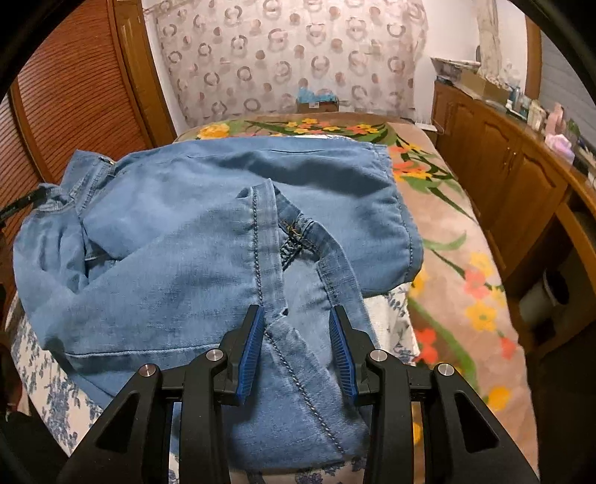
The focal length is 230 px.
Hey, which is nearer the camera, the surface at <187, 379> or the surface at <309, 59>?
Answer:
The surface at <187, 379>, I think.
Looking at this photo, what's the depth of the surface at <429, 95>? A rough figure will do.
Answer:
It's roughly 147 centimeters from the lens.
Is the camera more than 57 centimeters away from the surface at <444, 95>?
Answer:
yes
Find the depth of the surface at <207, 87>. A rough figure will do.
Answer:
Approximately 169 centimeters.
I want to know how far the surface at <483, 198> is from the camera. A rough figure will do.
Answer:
The camera is 106 centimeters from the surface at <483, 198>.
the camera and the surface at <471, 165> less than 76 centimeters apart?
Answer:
no
